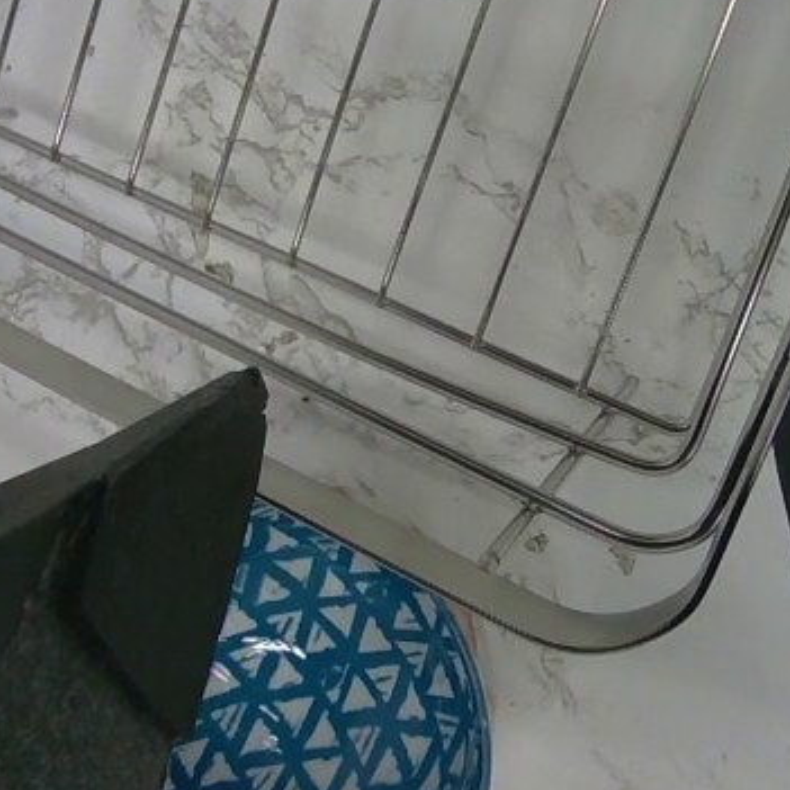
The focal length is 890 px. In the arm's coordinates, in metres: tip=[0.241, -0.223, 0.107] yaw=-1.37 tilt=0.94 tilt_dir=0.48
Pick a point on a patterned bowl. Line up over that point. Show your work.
Patterned bowl: pixel (345, 694)
Going straight down, the gripper lands at: (645, 348)
Error right in the picture ≈ -0.088 m
Error up in the picture ≈ -0.102 m
Picture right, in the arm's axes = (cos(yaw), sin(yaw)) = (cos(-1.37), sin(-1.37)) = (0.199, -0.980)
Picture up, in the arm's axes = (-sin(yaw), cos(yaw)) = (0.980, 0.199)
Move = error right * picture right + error up * picture up = -0.088 * (0.199, -0.980) + (-0.102) * (0.980, 0.199) = (-0.117, 0.066) m
New position = tip + move = (0.241, -0.223) + (-0.117, 0.066) = (0.124, -0.157) m
Distance to move = sqrt((-0.117)^2 + 0.066^2) = 0.134 m
Already lined up (within 0.02 m)? 0.134 >= 0.02, so no
